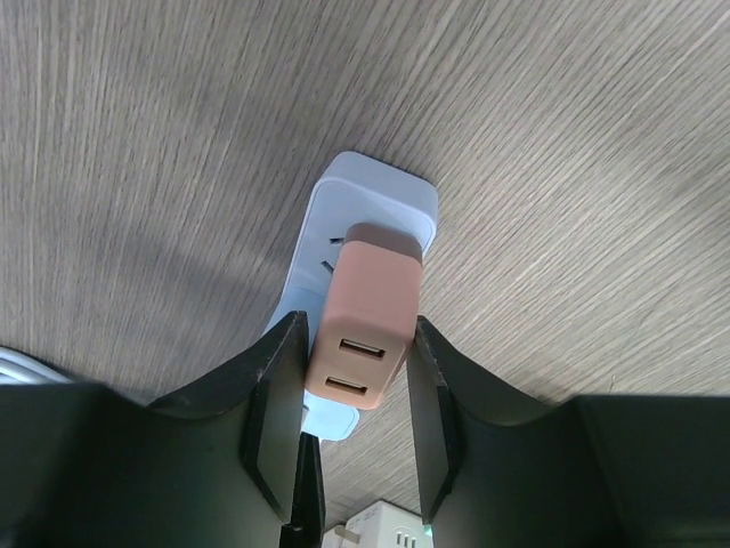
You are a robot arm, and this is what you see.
(1) From where the camera sits, does the surface at (x=382, y=371) lie nearer than the surface at (x=170, y=333)? Format: JSON
Solution: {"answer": true}
(2) Can you tell how far the surface at (x=94, y=273) is from the camera? (Unit: cm) Format: JSON
Solution: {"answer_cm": 23.1}
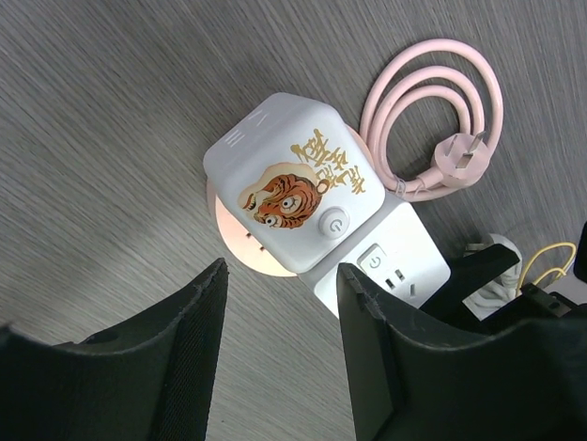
(3) From where the camera sits, does the surface at (x=55, y=100) lie nearer than the surface at (x=413, y=41)? Format: JSON
Solution: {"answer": true}
(4) Can you tell how far the surface at (x=350, y=72) is from the camera? (Unit: cm) Format: JSON
Solution: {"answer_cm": 22.6}
